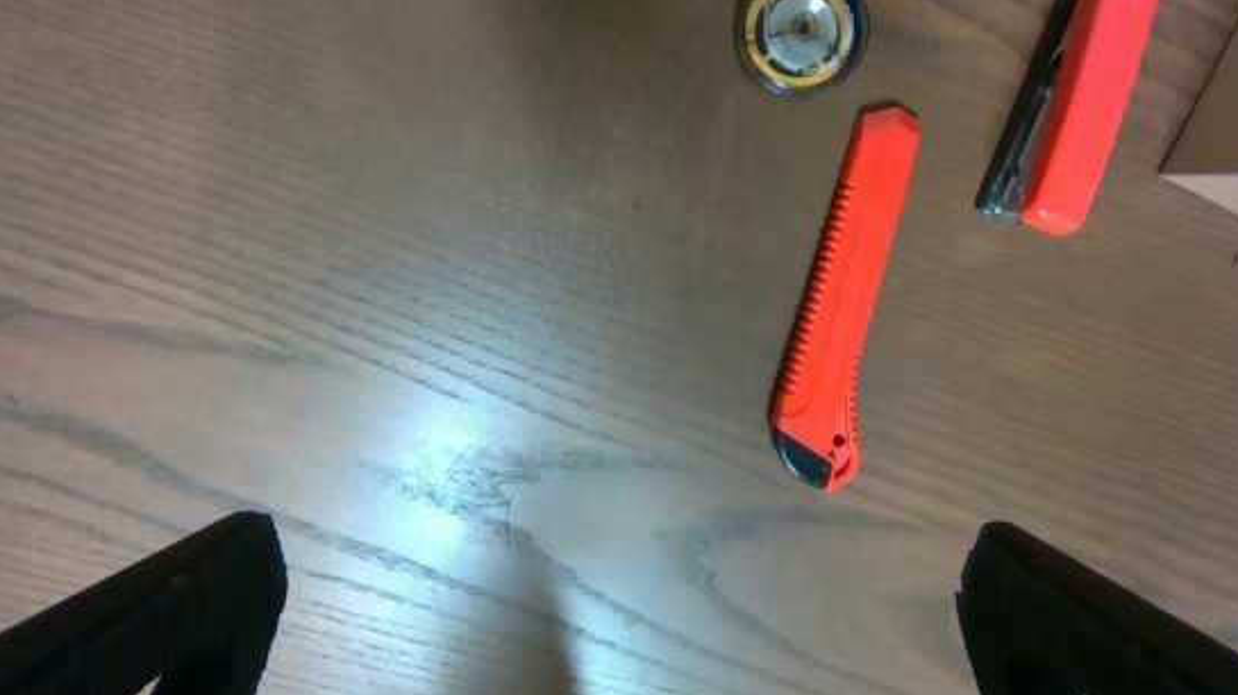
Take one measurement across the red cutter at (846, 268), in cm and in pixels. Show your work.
Real span ~ 14.4 cm
Edge pixels: (807, 483), (875, 112)
Apparent span = sqrt((875 - 807)**2 + (483 - 112)**2) = 377 px
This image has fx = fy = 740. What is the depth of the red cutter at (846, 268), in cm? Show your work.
Depth = focal length * real span / apparent span = 740 * 14.4 / 377 = 28.3 cm
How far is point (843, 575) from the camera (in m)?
0.310
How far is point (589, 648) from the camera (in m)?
0.309
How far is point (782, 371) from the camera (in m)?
0.295
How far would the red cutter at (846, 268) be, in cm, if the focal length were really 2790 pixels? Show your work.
Depth = focal length * real span / apparent span = 2790 * 14.4 / 377 = 106.6 cm
